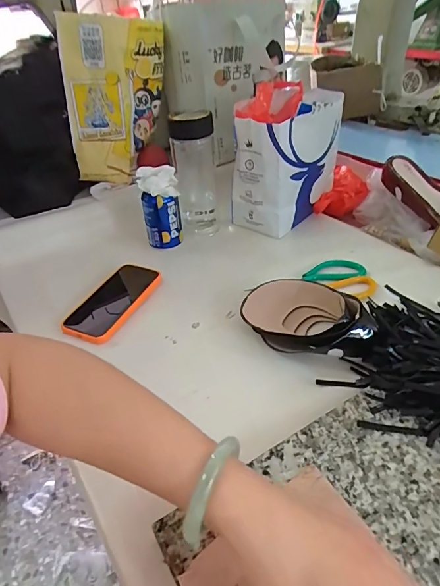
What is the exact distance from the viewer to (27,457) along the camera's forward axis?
118.9cm

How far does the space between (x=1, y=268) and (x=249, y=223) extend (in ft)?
1.53

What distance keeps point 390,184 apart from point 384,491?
0.63 m

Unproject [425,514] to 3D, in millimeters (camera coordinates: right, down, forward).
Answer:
(173, 187, 332)

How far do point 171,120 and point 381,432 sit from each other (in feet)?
1.81

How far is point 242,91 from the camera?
86.1 cm

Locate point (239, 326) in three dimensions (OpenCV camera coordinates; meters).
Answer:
(0.028, 0.048, 0.568)

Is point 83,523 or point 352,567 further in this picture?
point 83,523

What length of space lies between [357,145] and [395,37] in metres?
0.29

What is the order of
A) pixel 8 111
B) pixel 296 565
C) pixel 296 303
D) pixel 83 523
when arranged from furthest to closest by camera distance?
pixel 83 523 → pixel 8 111 → pixel 296 303 → pixel 296 565

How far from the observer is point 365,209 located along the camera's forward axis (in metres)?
0.81

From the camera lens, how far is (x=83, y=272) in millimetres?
723

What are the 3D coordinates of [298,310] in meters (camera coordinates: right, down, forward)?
(0.111, 0.025, 0.554)

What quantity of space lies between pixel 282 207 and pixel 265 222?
4.6 cm

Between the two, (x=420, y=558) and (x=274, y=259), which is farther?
(x=274, y=259)

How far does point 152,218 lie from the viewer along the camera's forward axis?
69.5 cm

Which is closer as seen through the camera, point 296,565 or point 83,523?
point 296,565

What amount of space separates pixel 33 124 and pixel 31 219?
178mm

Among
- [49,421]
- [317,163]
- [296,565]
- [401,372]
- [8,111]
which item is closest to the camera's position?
[296,565]

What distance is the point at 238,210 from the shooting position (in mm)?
769

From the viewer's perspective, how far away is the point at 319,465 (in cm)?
37.1

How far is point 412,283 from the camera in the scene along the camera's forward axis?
0.61 meters

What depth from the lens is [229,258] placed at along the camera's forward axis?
0.72 m
